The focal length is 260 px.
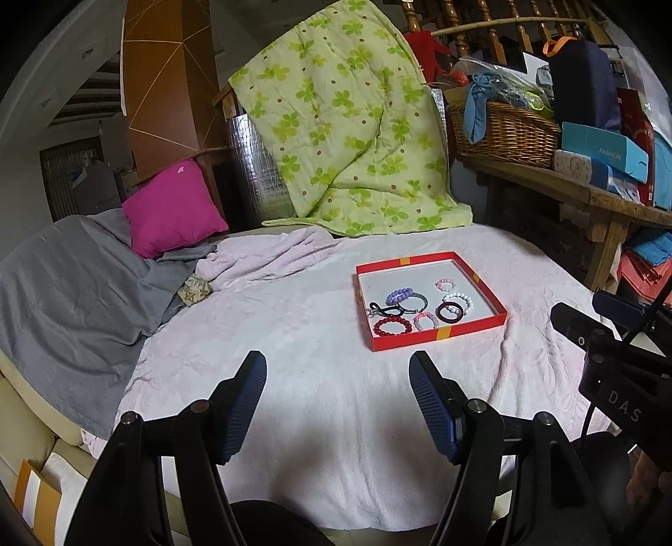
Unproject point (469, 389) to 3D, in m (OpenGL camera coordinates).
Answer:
(0.199, -0.150, -0.327)

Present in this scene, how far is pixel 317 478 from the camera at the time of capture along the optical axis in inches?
10.39

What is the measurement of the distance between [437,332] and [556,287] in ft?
1.269

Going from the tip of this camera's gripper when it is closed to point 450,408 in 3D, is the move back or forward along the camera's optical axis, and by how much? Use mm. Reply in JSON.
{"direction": "back", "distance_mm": 55}

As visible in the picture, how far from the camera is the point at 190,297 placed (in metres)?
0.710

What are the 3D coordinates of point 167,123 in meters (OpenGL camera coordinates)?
(-0.728, 0.714, -0.764)

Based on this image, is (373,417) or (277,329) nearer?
(373,417)

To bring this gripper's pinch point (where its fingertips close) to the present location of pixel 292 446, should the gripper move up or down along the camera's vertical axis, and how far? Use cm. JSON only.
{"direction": "down", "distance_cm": 18.5}

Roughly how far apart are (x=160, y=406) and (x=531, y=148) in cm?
126.3

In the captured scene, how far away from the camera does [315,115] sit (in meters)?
0.923

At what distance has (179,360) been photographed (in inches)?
19.23

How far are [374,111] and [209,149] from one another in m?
0.721

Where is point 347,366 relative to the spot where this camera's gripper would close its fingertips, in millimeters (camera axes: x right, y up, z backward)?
(21, -96, -287)

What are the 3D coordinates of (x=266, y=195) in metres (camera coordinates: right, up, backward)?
(-0.335, 0.453, -1.170)

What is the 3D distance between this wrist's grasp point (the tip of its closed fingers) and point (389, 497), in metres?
0.248

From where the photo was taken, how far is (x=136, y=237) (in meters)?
0.729

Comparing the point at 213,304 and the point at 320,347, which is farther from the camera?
the point at 213,304

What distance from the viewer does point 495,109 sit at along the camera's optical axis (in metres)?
0.577

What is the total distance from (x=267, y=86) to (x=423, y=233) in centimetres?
93.5

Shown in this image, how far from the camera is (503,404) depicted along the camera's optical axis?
0.290m

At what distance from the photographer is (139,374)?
1.514 feet

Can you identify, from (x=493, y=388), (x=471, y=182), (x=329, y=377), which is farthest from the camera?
(x=471, y=182)

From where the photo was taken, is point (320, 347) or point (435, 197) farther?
point (435, 197)

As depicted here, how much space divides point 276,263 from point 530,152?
954mm

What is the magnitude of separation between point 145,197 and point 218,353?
2.507 feet

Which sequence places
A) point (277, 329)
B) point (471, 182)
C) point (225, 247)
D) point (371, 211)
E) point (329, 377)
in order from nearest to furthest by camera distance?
1. point (329, 377)
2. point (277, 329)
3. point (225, 247)
4. point (371, 211)
5. point (471, 182)

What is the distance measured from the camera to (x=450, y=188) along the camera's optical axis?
105.2cm
